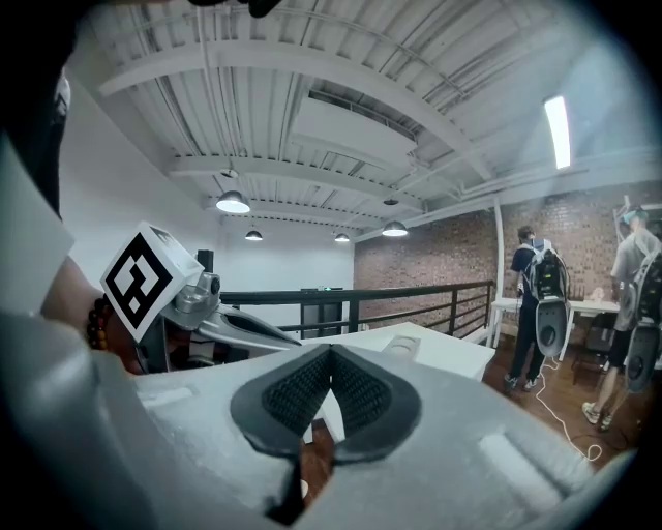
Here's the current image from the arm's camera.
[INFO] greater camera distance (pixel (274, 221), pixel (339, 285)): pixel (339, 285)
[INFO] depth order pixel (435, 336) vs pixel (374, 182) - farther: pixel (374, 182)
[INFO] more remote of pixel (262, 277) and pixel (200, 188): pixel (262, 277)
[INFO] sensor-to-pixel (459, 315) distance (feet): 5.2
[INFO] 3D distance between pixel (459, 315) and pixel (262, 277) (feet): 18.3
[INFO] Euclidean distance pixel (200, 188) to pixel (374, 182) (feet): 13.4
